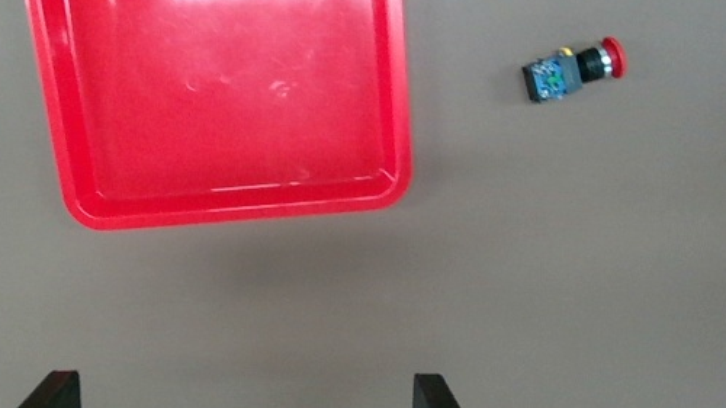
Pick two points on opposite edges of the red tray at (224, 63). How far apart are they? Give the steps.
True size ~ 33.2 cm
Edge pixels: (43, 91), (405, 55)
Apparent size = sqrt((405 - 43)**2 + (91 - 55)**2) = 364 px
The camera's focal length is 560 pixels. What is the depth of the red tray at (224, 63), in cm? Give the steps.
Depth = focal length * true size / apparent size = 560 * 33.2 / 364 = 51.1 cm
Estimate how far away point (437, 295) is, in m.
0.571
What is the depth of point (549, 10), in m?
0.507
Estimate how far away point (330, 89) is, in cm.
53.2
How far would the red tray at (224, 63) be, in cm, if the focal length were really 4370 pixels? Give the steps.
Depth = focal length * true size / apparent size = 4370 * 33.2 / 364 = 398.6 cm
